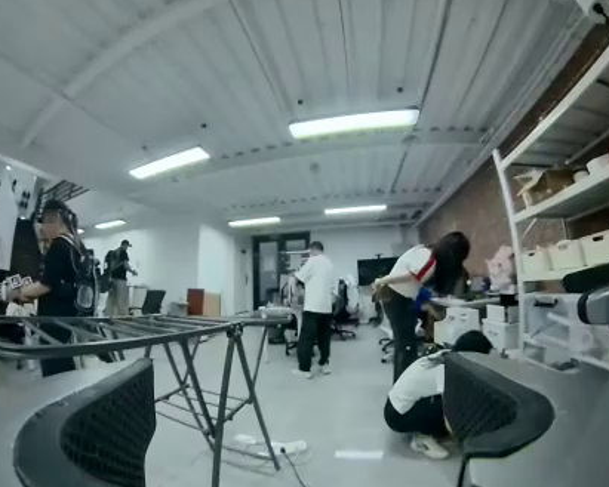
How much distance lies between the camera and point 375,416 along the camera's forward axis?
4.530 ft

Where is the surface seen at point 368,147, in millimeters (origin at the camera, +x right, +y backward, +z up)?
(779, -2602, 1189)

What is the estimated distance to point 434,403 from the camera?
0.956 m

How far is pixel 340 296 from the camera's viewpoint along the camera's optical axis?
13.147 feet

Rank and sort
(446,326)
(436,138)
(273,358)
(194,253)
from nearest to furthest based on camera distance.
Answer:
(446,326)
(436,138)
(273,358)
(194,253)

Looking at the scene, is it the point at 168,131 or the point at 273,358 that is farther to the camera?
the point at 273,358

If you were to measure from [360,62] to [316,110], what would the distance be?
70.7 cm

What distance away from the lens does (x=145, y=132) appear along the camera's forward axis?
2.263m

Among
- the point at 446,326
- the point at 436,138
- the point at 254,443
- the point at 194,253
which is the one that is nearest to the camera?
the point at 254,443

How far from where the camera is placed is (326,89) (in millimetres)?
1942

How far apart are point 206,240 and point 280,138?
2853 millimetres

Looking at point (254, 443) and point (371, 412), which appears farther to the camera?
point (371, 412)

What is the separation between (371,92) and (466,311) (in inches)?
96.00

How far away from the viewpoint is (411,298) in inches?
60.94

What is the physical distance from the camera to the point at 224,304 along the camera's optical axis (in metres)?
4.892

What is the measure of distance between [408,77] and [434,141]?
3.015 feet

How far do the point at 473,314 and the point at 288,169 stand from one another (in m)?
3.153

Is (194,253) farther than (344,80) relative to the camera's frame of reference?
Yes

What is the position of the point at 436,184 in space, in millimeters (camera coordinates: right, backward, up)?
(2554, -3949, 1168)

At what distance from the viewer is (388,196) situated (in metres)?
4.416

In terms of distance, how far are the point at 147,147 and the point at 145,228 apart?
8.748 ft

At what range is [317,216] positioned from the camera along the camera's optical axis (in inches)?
191.89

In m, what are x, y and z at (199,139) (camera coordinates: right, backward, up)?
(-1.328, -2.571, 1.323)
